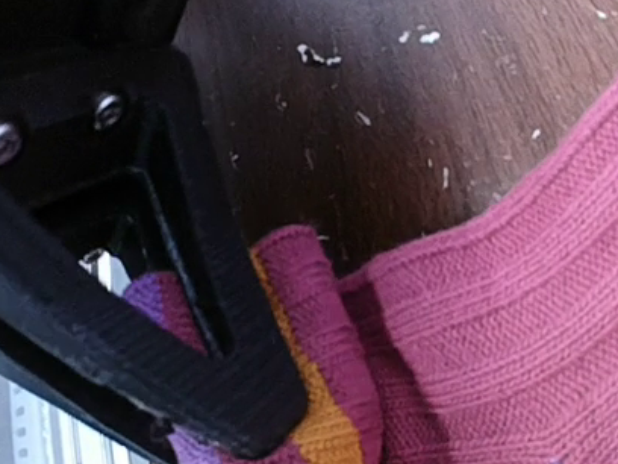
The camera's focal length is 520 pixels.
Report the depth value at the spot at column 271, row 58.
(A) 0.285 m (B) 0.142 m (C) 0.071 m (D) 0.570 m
B
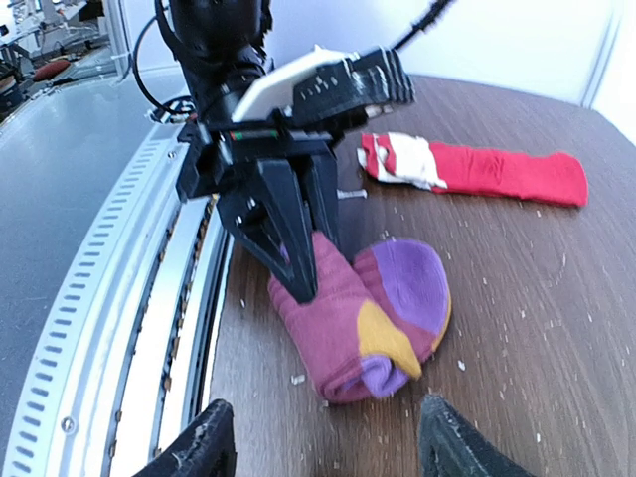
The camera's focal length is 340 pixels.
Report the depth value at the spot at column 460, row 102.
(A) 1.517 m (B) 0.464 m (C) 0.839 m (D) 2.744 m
B
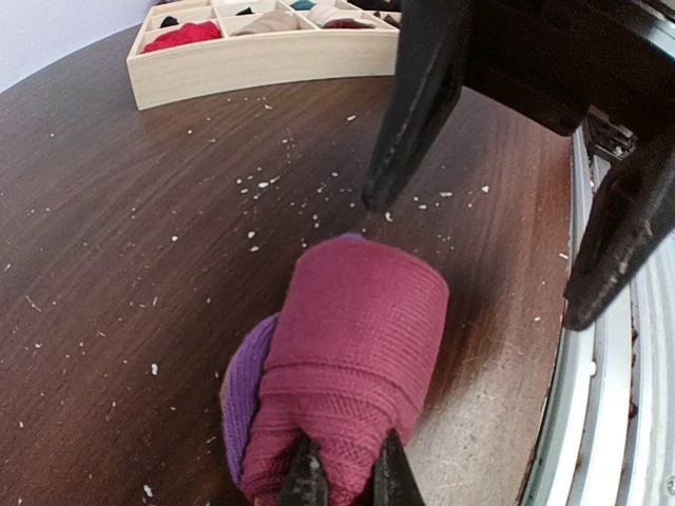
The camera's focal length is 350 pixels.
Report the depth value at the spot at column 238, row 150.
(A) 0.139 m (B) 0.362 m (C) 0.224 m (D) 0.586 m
C
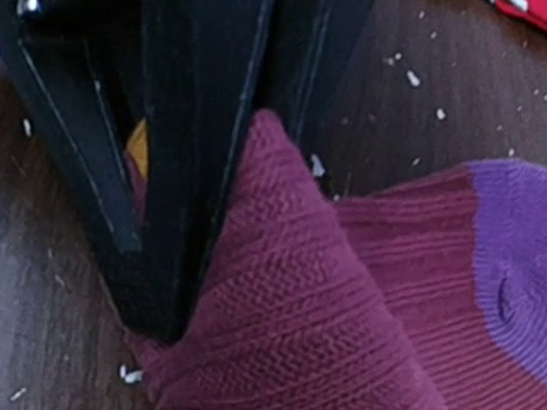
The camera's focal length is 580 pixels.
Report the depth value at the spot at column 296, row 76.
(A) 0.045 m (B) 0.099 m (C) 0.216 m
B
